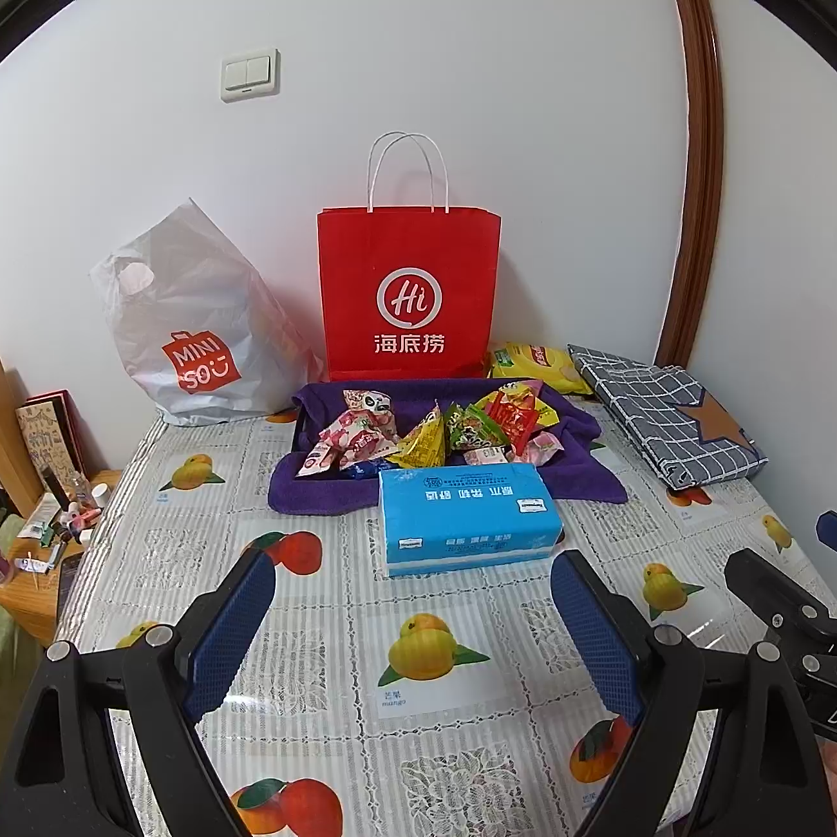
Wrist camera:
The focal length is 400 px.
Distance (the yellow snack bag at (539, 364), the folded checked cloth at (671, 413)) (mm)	243
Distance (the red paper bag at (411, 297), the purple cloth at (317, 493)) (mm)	276
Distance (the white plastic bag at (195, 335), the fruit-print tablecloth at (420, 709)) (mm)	460
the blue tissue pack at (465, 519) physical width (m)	0.09
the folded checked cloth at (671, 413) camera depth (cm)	55
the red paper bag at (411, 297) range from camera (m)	0.48
